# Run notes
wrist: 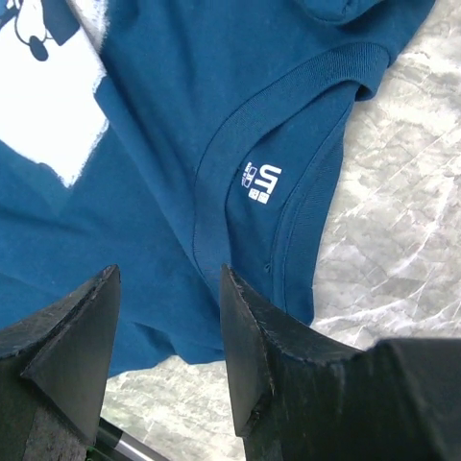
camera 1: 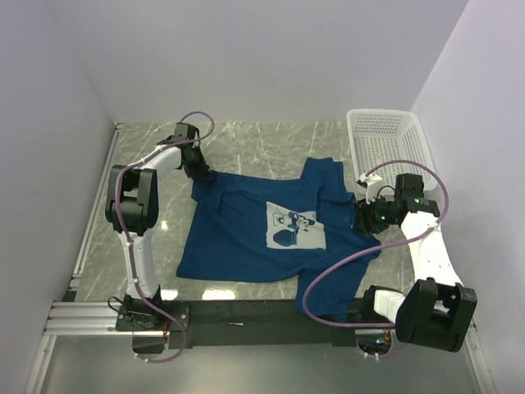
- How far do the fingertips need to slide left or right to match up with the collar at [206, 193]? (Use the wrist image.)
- right: 0.020 m
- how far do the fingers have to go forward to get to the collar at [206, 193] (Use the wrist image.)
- 0.082 m
